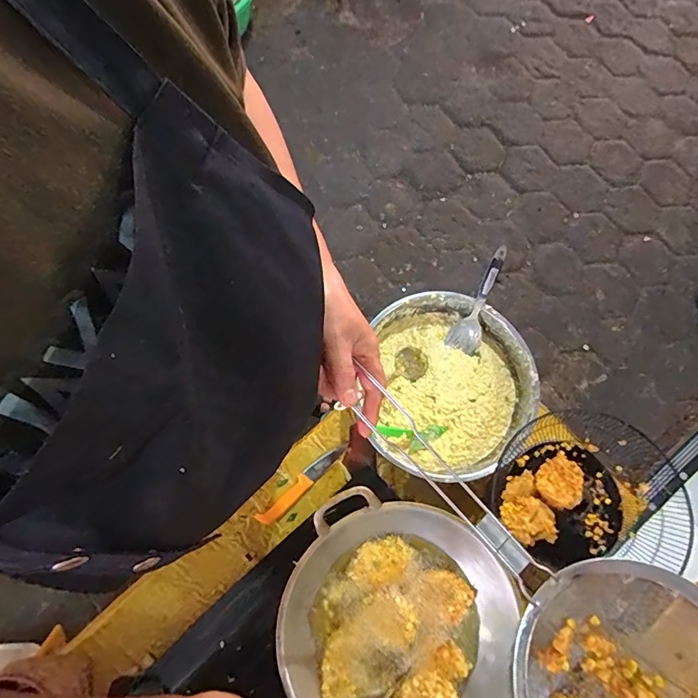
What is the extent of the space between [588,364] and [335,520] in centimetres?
106.6

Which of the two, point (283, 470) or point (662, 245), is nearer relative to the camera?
point (283, 470)

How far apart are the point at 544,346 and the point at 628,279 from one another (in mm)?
411

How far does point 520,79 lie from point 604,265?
83.9 cm

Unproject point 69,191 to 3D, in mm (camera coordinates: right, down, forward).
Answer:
(-101, -57, 157)

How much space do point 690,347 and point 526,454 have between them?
96.5cm

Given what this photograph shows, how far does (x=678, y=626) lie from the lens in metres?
0.394

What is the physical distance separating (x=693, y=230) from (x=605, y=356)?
611mm

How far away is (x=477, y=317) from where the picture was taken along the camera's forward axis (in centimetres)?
91.5

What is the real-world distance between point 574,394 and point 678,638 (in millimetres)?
1057

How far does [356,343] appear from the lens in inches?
14.79

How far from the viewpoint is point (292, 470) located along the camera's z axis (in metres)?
0.939

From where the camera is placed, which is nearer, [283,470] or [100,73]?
[100,73]

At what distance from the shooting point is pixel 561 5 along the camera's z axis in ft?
5.813

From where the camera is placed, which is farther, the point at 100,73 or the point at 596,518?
the point at 596,518

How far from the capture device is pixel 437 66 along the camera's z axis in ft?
5.490

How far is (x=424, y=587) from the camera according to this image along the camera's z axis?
29.06 inches

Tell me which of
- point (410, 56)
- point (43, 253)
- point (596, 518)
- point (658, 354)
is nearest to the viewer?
point (43, 253)

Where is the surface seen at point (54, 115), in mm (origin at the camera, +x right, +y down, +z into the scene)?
(-101, -80, 148)

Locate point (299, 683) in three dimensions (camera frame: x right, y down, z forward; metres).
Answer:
(-0.077, 0.525, 0.687)

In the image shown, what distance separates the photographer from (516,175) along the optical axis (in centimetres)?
155.4

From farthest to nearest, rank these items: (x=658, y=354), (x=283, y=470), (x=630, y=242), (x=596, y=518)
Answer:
(x=630, y=242), (x=658, y=354), (x=283, y=470), (x=596, y=518)

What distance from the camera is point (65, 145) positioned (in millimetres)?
153
